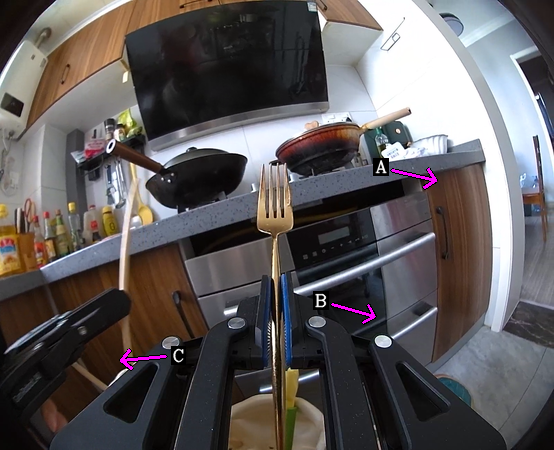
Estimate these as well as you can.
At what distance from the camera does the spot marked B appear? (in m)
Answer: 0.442 metres
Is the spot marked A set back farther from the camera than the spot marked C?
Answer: yep
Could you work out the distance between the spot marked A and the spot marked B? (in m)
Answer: 0.400 metres
